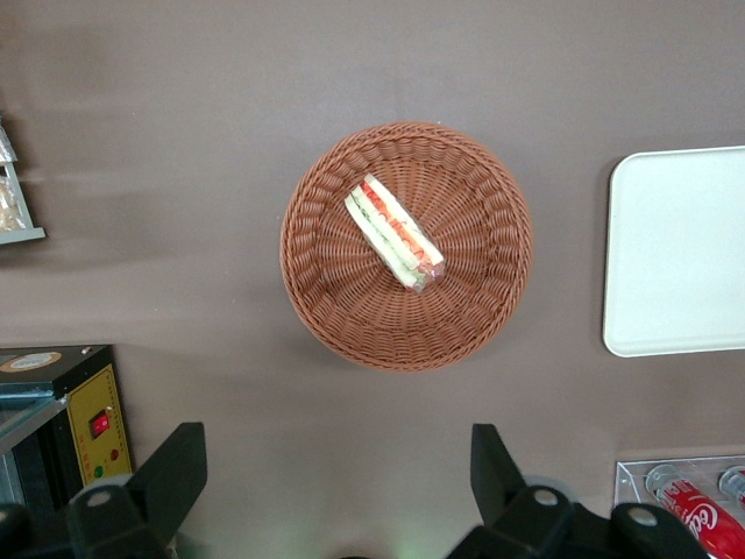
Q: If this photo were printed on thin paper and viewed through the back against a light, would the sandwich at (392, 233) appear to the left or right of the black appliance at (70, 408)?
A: left
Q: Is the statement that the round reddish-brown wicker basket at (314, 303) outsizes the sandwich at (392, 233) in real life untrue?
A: no
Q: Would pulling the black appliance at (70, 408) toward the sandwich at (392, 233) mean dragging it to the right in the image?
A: yes
